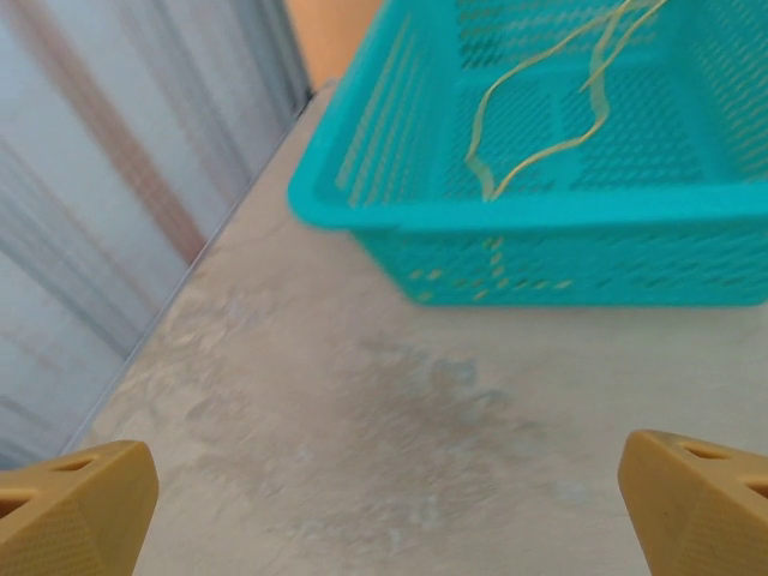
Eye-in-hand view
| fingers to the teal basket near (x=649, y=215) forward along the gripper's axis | 3.3 in |
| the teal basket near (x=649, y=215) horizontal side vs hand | right |
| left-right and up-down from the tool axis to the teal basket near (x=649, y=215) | 3.6 in right, 0.9 in up |
